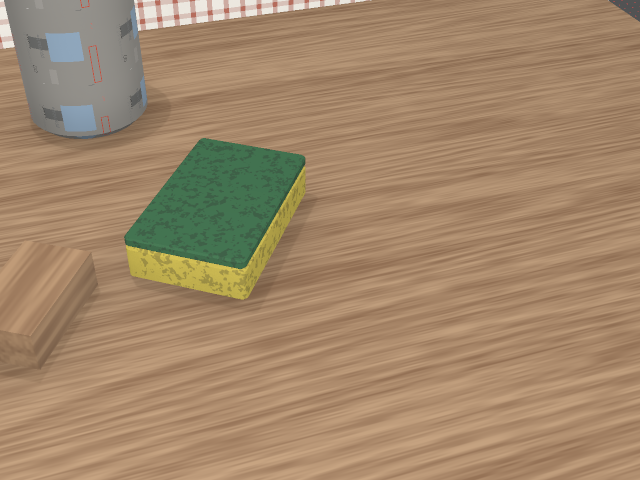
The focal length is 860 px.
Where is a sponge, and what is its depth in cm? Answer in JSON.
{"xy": [217, 218], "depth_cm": 49.3}
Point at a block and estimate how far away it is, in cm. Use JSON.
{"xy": [41, 300], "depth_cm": 44.5}
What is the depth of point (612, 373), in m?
0.44
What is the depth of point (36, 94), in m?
0.59
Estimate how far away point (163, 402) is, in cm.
42.3
